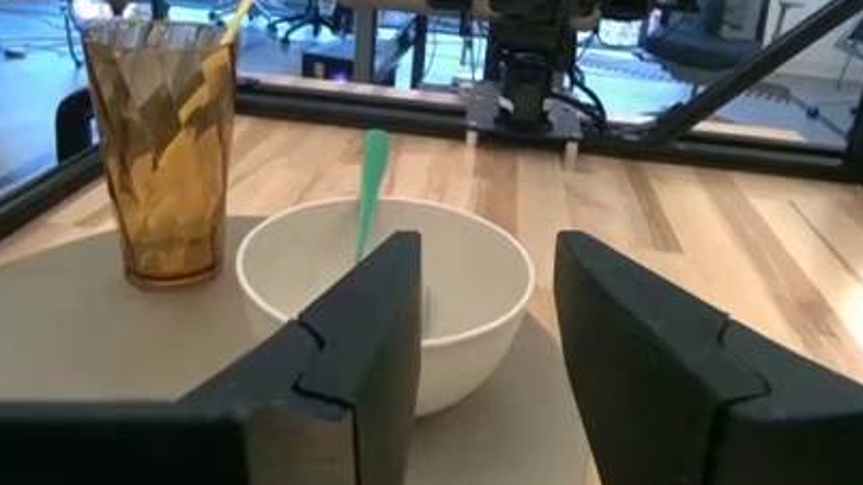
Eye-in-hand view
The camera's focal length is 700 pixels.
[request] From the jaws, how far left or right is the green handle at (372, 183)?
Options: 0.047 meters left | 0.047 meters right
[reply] 0.047 meters left
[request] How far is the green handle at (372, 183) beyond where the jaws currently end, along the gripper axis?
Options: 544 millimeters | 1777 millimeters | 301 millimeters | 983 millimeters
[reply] 301 millimeters
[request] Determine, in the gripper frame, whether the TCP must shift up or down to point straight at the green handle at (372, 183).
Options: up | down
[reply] down
